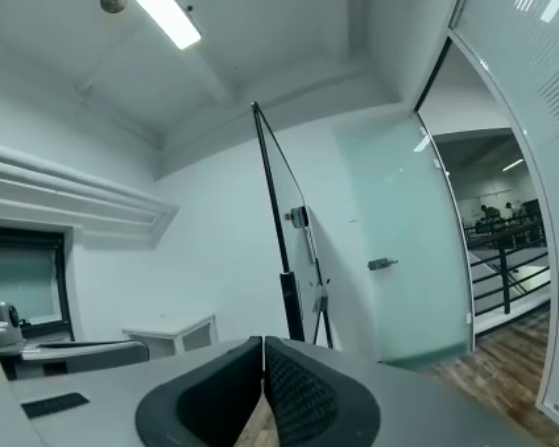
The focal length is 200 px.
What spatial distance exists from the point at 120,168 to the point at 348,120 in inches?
100.05

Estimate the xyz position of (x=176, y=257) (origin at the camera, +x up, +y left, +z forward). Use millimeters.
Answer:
(-399, 1231, 2160)

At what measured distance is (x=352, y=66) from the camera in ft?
6.794

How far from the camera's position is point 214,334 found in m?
1.889

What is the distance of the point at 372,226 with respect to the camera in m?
1.654

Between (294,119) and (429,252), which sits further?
(294,119)

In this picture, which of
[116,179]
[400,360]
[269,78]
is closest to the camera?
[400,360]

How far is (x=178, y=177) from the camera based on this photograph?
7.621 feet

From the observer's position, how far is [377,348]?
1.488 meters

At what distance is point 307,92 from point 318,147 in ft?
2.718

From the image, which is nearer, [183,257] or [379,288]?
[379,288]

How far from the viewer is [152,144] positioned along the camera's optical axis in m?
2.437

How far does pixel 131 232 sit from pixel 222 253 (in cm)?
114.2

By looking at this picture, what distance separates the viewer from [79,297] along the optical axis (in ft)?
3.910

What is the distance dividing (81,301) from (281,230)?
1973 millimetres

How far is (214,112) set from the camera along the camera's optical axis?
2386 mm

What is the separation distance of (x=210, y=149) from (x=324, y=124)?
4.458 feet

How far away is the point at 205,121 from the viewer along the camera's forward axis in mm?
2398

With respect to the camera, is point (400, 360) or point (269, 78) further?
point (269, 78)

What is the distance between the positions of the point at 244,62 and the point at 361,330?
3085 mm

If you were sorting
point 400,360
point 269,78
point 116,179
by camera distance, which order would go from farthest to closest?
point 269,78
point 116,179
point 400,360

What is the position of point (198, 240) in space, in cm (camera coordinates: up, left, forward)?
(-18.6, 90.9, 211.6)

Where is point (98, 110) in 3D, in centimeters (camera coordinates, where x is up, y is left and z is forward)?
(135.1, 201.4, 159.6)
